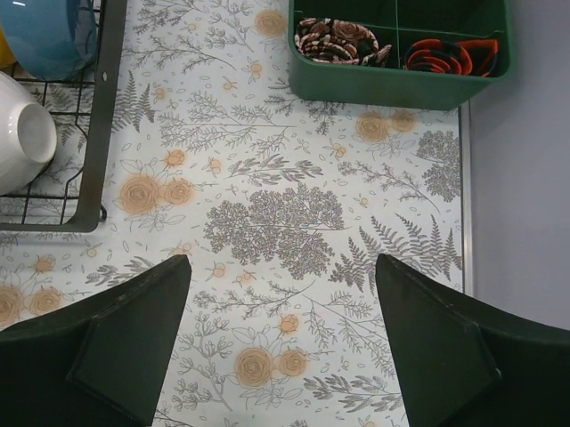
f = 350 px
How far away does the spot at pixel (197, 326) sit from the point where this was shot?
14.2 inches.
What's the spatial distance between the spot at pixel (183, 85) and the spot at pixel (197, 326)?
10.8 inches.
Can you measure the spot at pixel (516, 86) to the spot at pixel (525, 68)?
0.8 inches.
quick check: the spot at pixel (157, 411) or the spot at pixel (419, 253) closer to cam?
The spot at pixel (157, 411).
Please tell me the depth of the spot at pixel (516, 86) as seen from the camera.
15.6 inches.
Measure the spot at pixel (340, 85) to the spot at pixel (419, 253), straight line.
8.2 inches.
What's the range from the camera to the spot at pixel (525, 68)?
15.1 inches.
